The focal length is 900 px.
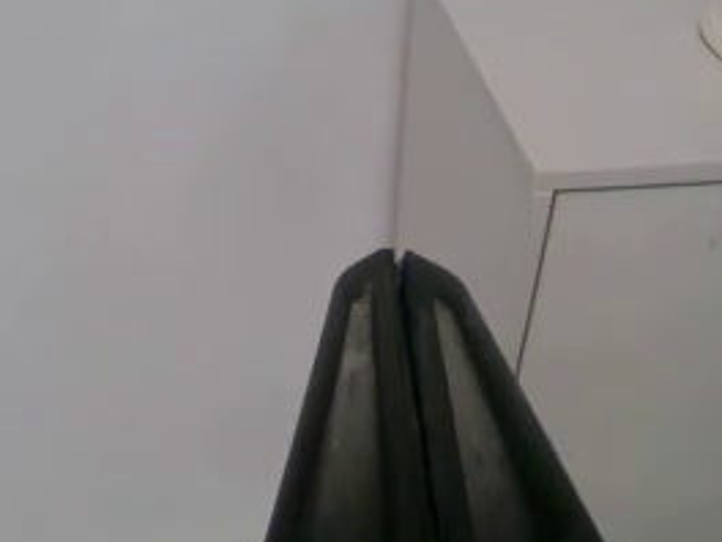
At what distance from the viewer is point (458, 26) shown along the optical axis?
43.6 cm

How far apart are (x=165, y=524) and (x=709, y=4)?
2.083 feet

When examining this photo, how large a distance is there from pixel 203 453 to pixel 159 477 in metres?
0.05

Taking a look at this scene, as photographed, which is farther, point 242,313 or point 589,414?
point 242,313

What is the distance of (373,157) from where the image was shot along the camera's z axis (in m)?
0.61

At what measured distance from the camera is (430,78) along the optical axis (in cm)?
50.0

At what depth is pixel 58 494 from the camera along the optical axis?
0.78 meters

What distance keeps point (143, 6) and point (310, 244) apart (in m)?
0.20

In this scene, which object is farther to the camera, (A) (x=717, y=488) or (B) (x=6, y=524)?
(B) (x=6, y=524)

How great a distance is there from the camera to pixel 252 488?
0.81m

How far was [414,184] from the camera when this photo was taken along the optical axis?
1.843ft

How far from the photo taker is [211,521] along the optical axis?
2.748 feet

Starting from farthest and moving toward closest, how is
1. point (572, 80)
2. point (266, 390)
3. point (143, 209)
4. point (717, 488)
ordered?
point (266, 390), point (143, 209), point (717, 488), point (572, 80)

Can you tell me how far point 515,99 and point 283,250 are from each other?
308 millimetres

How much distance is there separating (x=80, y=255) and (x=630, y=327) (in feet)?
1.31

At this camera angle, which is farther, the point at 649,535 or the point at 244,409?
the point at 244,409

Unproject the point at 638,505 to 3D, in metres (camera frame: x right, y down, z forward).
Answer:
(0.147, 0.124, 0.473)

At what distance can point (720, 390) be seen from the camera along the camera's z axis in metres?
0.42

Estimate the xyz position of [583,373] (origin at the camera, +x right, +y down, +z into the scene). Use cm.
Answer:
(9.8, 4.5, 39.5)

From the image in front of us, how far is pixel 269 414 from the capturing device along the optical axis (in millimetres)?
755

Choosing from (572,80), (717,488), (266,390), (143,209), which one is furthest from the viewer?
(266,390)

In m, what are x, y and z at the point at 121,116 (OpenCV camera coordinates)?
(-0.151, -0.097, 0.567)

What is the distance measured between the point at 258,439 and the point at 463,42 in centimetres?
45.3
